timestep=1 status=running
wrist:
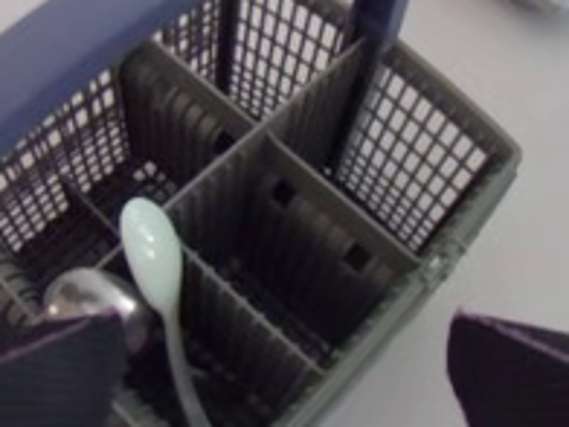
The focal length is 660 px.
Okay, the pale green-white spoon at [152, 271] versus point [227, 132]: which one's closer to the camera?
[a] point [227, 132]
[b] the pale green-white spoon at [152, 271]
[b] the pale green-white spoon at [152, 271]
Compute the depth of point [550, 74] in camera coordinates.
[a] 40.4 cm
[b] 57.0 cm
[a] 40.4 cm
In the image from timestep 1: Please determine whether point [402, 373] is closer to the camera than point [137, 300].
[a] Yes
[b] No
[b] No
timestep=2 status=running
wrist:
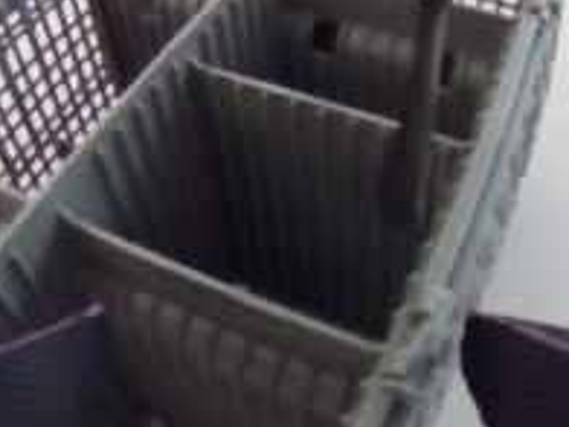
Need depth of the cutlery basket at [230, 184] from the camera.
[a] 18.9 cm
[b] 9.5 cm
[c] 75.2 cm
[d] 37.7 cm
[a] 18.9 cm
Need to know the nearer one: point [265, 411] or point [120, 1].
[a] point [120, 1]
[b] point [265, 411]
[b] point [265, 411]
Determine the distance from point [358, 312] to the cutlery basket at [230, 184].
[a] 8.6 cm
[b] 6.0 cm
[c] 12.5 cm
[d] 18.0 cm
[b] 6.0 cm
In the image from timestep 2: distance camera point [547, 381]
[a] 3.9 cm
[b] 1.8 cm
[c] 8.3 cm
[c] 8.3 cm
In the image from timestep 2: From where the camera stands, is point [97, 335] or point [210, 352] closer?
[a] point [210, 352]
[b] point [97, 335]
[b] point [97, 335]
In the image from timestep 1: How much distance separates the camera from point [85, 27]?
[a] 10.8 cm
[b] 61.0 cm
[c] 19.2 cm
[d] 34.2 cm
[a] 10.8 cm
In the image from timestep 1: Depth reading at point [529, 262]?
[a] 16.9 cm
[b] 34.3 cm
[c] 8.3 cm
[b] 34.3 cm
